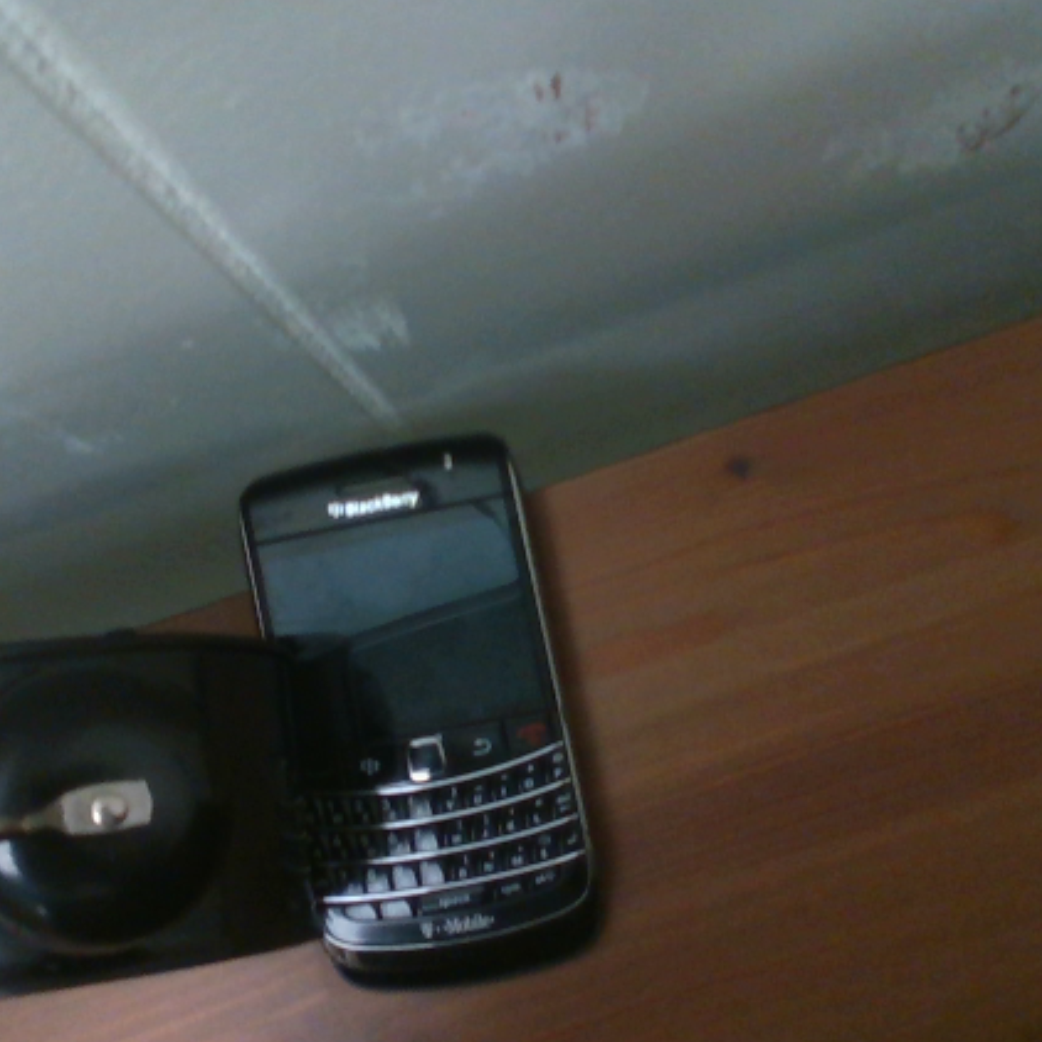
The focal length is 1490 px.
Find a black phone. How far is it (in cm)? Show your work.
Pixel: (448, 858)
Edge pixels: (373, 454), (467, 971)
Span in pixels = √((467 - 373)² + (971 - 454)²) = 525 px
True span ≈ 9.5 cm
Distance = focal length · true span / span in pixels = 1490 · 9.5 / 525 = 27.0 cm
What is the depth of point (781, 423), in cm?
27.7
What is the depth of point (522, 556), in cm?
27.2
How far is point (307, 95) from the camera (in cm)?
15.8
